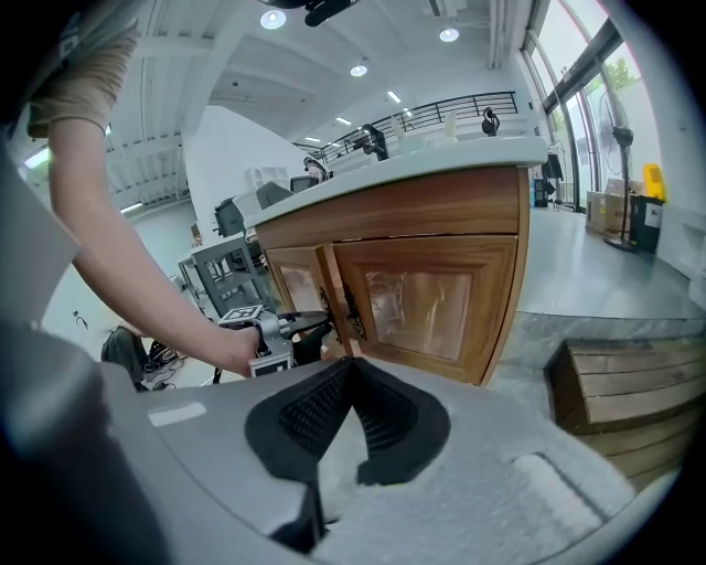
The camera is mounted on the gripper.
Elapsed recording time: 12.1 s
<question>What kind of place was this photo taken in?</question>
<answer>It was taken in a bright, high-ceilinged indoor space that looks like a workshop or lab.</answer>
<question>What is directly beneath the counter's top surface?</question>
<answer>A wooden cabinet with two panelled doors is under the countertop.</answer>
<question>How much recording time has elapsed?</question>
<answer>12.1 seconds</answer>
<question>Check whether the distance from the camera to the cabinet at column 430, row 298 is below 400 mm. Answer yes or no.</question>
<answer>yes</answer>
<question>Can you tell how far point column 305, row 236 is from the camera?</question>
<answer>331 mm</answer>
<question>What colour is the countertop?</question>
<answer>The countertop is white.</answer>
